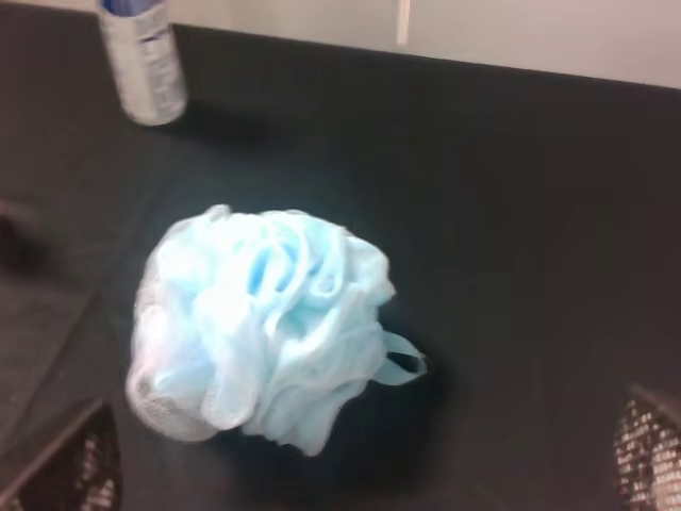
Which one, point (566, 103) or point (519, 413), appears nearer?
point (519, 413)

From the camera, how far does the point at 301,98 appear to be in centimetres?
62.7

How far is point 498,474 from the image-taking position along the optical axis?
389 millimetres

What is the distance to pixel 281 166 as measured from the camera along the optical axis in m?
0.56

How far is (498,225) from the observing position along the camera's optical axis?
0.52 m

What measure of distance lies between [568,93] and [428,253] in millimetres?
263

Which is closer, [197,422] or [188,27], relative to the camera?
[197,422]

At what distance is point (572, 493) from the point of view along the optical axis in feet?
1.26

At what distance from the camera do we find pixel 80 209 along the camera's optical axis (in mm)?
520

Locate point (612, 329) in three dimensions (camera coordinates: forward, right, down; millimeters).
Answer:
(460, 190, 52)

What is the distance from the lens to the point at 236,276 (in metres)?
0.34

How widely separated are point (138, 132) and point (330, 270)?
1.027ft

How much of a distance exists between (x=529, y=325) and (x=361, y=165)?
0.20 metres

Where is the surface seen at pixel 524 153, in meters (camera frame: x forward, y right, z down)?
(0.582, 0.162, -0.092)

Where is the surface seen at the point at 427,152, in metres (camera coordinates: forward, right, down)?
(0.580, 0.075, -0.092)

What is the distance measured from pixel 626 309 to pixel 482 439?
15.6 centimetres

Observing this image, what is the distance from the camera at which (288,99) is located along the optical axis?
0.62 meters

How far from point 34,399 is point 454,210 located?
1.103 ft

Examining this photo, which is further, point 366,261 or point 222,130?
point 222,130

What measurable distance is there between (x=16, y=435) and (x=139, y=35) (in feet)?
1.03

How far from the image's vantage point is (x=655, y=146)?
1.942 feet
